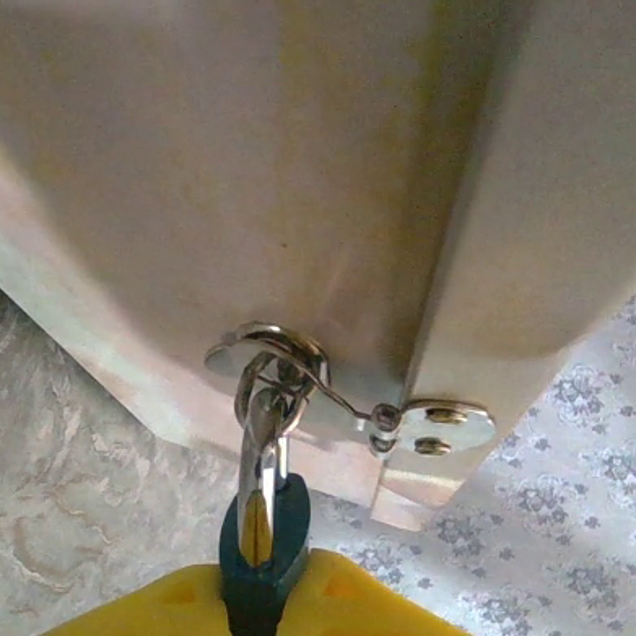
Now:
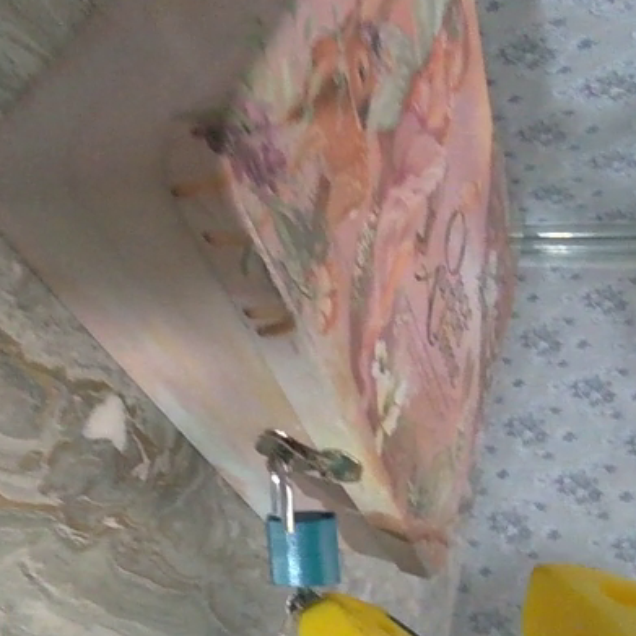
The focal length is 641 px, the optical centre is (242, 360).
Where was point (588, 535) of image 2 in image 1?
hidden
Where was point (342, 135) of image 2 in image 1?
out of view
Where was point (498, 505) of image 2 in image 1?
hidden
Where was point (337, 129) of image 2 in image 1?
out of view
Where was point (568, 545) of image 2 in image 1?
hidden
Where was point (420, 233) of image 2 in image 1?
out of view
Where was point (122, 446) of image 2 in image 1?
out of view
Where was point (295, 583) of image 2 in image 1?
moved
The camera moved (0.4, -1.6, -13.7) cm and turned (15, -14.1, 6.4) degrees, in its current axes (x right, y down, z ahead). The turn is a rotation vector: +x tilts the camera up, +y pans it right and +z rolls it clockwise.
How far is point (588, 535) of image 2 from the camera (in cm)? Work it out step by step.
Match in image 1: hidden, so can't triangulate
Estimated depth ≈ 70.3 cm
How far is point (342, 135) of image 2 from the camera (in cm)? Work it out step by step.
Match in image 1: out of view, so can't triangulate
Estimated depth ≈ 16.1 cm
